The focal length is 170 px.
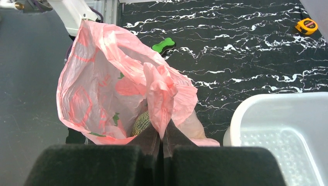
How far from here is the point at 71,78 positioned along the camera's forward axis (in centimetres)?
21.1

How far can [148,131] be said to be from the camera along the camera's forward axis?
99 mm

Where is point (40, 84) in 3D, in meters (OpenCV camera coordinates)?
(-0.373, -0.029, 0.498)

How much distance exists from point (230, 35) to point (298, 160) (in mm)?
419

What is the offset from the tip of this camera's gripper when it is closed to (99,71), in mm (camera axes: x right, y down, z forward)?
(-93, -53, 93)

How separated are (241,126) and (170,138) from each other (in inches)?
16.05

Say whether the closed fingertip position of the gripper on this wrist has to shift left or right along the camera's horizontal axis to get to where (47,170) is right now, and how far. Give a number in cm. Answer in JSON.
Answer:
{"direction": "left", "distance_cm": 2.0}

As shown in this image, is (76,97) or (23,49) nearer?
(76,97)

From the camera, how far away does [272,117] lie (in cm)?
41.4

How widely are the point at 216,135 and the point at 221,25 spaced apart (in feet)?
1.309

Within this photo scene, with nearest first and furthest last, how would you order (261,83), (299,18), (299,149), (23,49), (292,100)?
(292,100) → (299,149) → (261,83) → (23,49) → (299,18)

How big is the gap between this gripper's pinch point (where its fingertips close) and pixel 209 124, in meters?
0.334

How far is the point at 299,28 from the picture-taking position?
0.592m

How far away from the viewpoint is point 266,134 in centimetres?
44.0

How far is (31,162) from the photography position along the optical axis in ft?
1.341

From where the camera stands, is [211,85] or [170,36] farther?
[170,36]

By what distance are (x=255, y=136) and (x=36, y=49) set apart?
726mm

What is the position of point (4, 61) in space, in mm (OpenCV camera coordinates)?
(-514, -108, 534)

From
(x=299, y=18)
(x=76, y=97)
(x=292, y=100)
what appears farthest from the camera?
(x=299, y=18)

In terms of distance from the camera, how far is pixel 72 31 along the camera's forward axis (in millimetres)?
382

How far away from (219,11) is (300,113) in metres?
0.453

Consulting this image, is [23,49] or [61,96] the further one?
[23,49]

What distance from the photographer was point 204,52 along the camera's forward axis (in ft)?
1.815

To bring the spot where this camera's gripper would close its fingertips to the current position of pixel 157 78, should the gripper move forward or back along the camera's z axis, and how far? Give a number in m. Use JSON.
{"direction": "back", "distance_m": 0.052}

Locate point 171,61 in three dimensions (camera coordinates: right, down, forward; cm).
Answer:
(2.2, -10.6, 53.7)

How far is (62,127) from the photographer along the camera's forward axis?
445 millimetres

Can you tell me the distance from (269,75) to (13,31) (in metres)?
0.878
